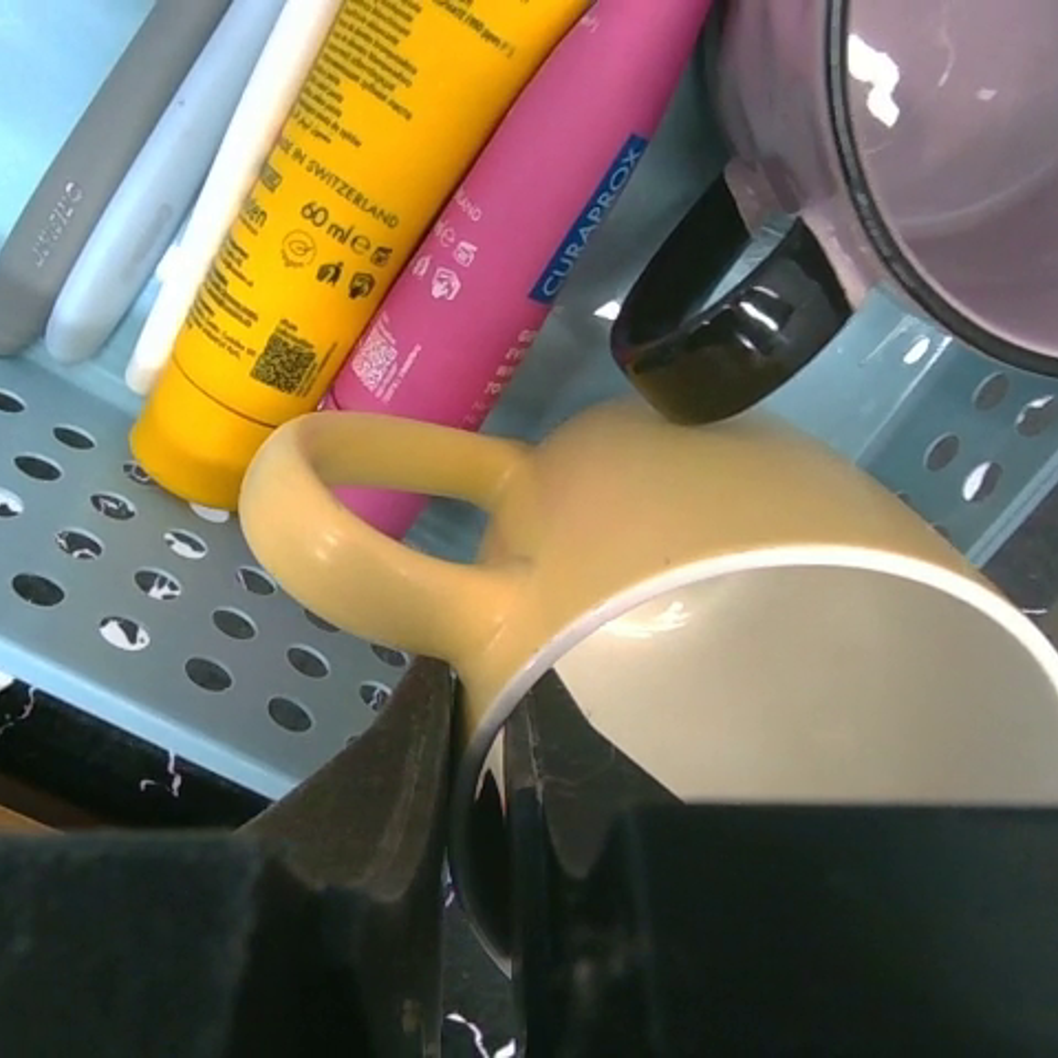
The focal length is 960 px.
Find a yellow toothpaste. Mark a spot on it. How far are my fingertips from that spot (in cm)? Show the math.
Where the fingertips would meet: at (444, 652), depth ≈ 14.9 cm
Yellow toothpaste: at (426, 65), depth ≈ 16.0 cm
Forward = object depth - fingertip depth = 16.0 - 14.9 = 1.1 cm
Right of the fingertips ≈ -0.4 cm
Down from the fingertips ≈ -9.7 cm
Distance = √(forward² + right² + down²) = √(1.1² + (-0.4)² + (-9.7)²) = 9.8 cm
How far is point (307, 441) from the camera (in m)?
0.140
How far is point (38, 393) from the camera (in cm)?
19.3
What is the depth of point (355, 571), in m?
0.121
